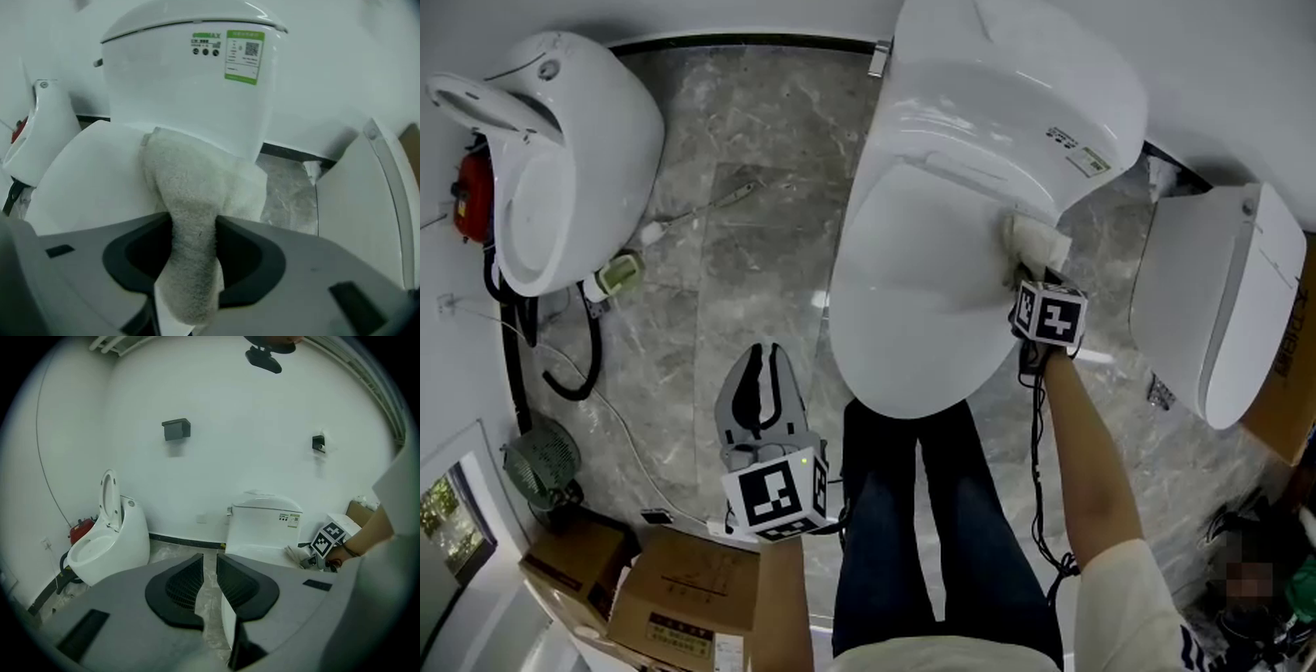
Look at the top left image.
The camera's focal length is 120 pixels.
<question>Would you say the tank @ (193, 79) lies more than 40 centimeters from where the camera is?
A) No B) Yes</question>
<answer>A</answer>
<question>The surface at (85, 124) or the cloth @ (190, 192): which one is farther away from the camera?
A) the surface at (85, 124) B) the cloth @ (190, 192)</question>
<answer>A</answer>
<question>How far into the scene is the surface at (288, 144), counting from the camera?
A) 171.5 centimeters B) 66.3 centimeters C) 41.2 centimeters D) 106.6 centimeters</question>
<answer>B</answer>
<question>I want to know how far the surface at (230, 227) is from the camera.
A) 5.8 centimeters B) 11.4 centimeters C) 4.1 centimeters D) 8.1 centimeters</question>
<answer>D</answer>
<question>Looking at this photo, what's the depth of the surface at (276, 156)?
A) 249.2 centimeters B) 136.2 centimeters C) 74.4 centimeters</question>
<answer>C</answer>
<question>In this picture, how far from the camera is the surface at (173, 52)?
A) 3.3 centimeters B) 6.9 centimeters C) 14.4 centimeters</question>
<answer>C</answer>
